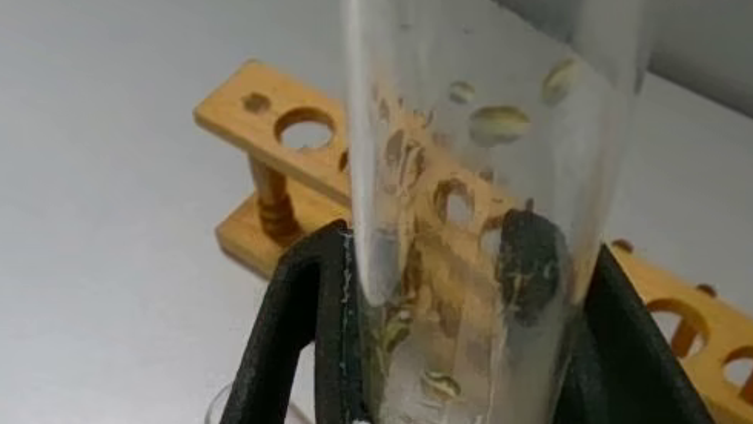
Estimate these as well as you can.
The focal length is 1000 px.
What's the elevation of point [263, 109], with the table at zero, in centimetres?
8.3 centimeters

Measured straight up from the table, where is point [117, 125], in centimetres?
0.0 centimeters

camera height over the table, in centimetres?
34.0 centimeters

